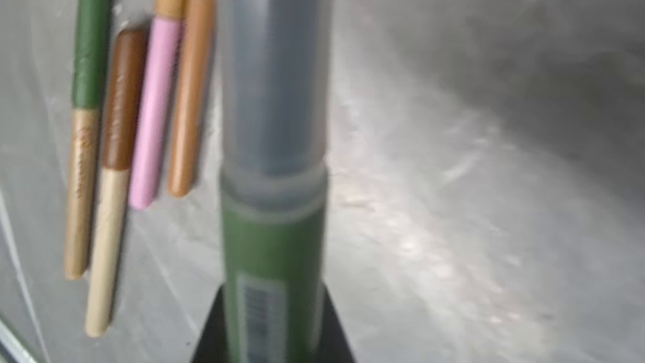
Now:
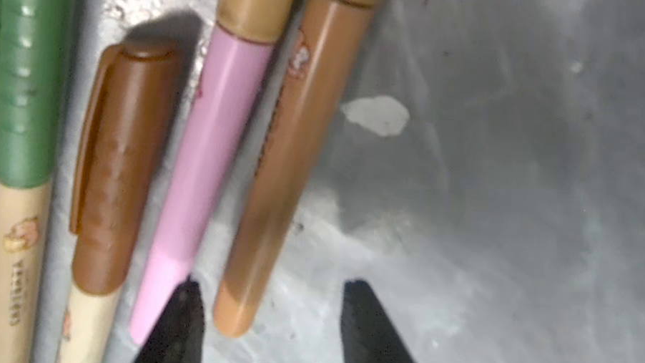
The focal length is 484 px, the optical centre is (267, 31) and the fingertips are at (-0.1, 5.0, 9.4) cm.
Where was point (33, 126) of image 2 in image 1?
[88, 73]
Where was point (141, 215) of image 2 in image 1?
[134, 120]
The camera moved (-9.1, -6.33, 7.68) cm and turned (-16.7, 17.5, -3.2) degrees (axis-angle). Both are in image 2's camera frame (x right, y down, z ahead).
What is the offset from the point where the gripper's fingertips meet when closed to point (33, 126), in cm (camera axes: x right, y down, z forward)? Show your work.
Match in image 1: (88, 73)
Lens distortion: small
Without the rotation = (88, 73) rotated by (16.7, -17.5, 3.2) degrees = (-114, -94)
Shift in y = -94 - 126 = -220 px
Pixels from centre = -94 - 31 = -125 px
Depth = (focal length * move down - pixels from centre * move ahead) / shift = (484 * (-6.33) - (-125) * 7.68) / (-220) = (-3063.72 - (-960)) / (-220) = -2103.72 / (-220) = 9.6 cm
Right of the camera = (x - centre x) * depth / focal length = (33 - 267) * 9.6 / 484 = -4.6 cm
Down from the camera = (y - centre y) * depth / focal length = (126 - 31) * 9.6 / 484 = 1.9 cm
From the fingertips = (right, down, depth) - fingertips = (-4.6, 1.9, 9.6) - (-0.1, 5.0, 9.4) = (-4.5, -3.1, 0.2) cm
Between the fingers? no
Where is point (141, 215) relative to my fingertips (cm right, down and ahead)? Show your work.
Match in image 1: (134, 120)
Lens distortion: small
Without the rotation = (134, 120) rotated by (16.7, -17.5, 3.2) degrees = (-46, -34)
Shift in y = -34 - 215 = -249 px
Pixels from centre = -34 - 31 = -65 px
Depth = (focal length * move down - pixels from centre * move ahead) / shift = (484 * (-6.33) - (-65) * 7.68) / (-249) = (-3063.72 - (-499.2)) / (-249) = -2564.52 / (-249) = 10.3 cm
Right of the camera: about -2.7 cm
Down from the camera: about 3.7 cm
From the fingertips = (right, down, depth) - fingertips = (-2.7, 3.7, 10.3) - (-0.1, 5.0, 9.4) = (-2.6, -1.3, 0.9) cm
Between the fingers? maybe
